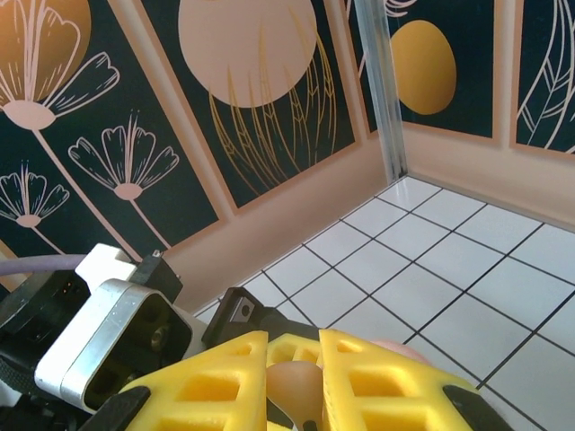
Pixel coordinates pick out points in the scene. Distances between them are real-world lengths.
Operator: Point (507, 87) to point (101, 29), how far?
Robot: 61.9cm
Operator: Depth to point (535, 216), please.
Robot: 60.3cm
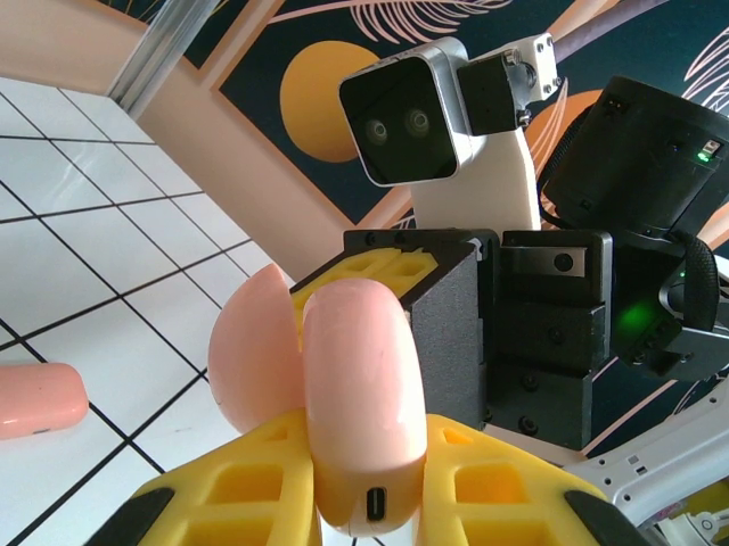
Operator: Point (122, 259) to point (205, 237), how far?
Robot: 15.6cm
Operator: Depth to point (220, 478), please.
Robot: 6.7cm
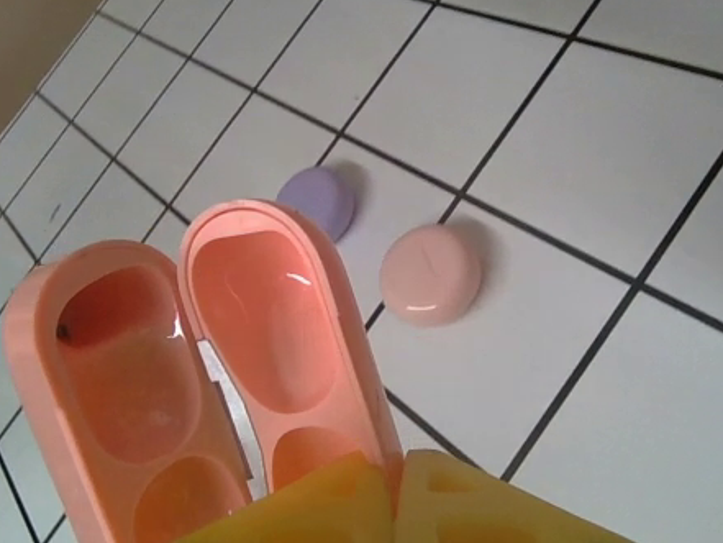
Operator: Point (17, 22) to point (517, 91), how far?
Robot: 56.7cm
Operator: Depth to point (517, 91), please.
Robot: 33.1cm
